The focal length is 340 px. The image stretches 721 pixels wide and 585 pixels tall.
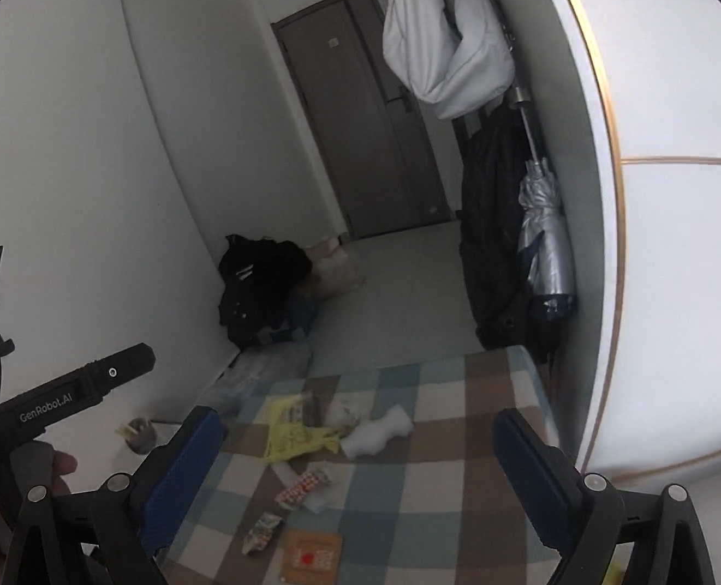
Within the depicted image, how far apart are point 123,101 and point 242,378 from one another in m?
1.273

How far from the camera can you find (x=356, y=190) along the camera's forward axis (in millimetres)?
2592

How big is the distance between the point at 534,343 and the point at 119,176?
1414 mm

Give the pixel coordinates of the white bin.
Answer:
(607, 584)

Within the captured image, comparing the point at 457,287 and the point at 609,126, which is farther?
the point at 457,287

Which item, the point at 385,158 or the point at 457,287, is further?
the point at 385,158

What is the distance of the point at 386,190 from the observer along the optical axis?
8.289ft

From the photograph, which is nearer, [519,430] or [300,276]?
[519,430]

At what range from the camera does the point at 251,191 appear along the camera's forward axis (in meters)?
1.776

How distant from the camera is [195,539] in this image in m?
0.296

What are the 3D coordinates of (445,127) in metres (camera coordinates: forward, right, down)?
(2.145, 0.603, -1.186)

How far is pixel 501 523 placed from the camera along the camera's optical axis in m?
0.234

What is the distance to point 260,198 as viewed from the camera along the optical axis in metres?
1.849

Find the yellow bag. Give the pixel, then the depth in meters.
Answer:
(290, 434), 0.416 meters

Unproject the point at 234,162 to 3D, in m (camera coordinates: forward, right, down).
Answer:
(1.666, -0.685, -0.722)

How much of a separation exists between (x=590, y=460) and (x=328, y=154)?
101.34 inches

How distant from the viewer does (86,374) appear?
124mm

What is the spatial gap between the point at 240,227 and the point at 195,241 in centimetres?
36.0

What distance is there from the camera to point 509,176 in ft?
1.432
